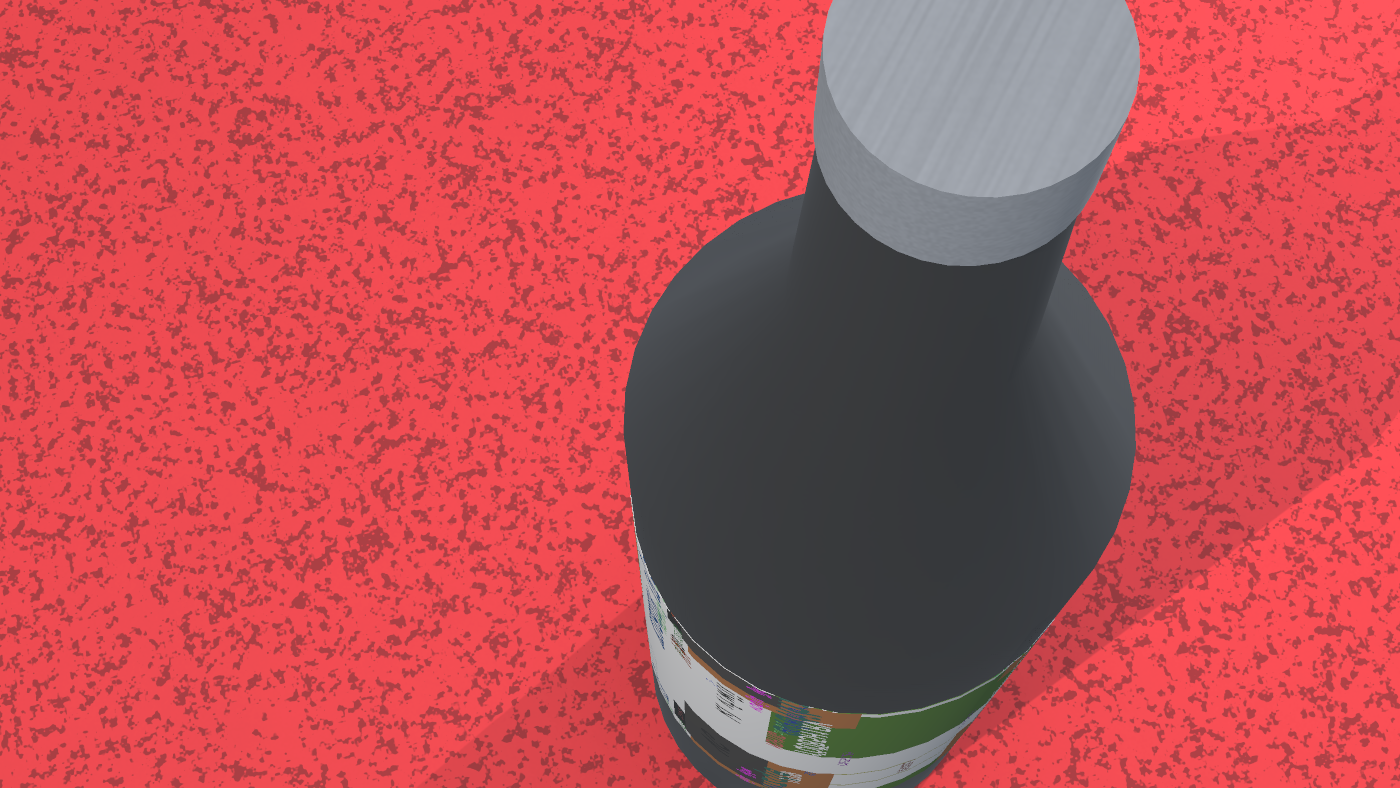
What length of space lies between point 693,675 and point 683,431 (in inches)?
3.44

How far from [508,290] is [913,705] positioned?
0.713ft

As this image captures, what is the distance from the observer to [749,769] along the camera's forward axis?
41.1 cm

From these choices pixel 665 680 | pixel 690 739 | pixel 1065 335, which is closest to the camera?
pixel 1065 335

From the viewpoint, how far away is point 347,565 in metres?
0.485

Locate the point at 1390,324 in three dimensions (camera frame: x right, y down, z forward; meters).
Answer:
(0.171, -0.017, 0.504)

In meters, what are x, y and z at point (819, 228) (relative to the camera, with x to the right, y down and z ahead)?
(0.013, -0.018, 0.219)

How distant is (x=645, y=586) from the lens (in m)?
0.355

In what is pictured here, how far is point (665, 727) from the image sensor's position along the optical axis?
18.61 inches

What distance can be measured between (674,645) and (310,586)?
6.22 inches

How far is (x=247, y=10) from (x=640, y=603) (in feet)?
0.621

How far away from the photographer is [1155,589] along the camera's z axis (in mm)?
483

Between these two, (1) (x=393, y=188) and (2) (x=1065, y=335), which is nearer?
(2) (x=1065, y=335)

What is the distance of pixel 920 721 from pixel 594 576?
15.8 cm

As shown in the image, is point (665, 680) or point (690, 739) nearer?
point (665, 680)

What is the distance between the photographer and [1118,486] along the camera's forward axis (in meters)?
0.293

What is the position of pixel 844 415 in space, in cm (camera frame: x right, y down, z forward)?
(1.8, 0.3, 25.1)

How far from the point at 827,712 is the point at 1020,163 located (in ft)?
0.507

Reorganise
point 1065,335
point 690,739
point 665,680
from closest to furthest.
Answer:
point 1065,335
point 665,680
point 690,739

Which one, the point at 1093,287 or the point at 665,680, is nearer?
the point at 665,680

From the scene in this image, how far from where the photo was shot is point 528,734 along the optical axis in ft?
1.549

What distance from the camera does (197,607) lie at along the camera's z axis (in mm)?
482

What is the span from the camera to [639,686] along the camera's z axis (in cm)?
47.6
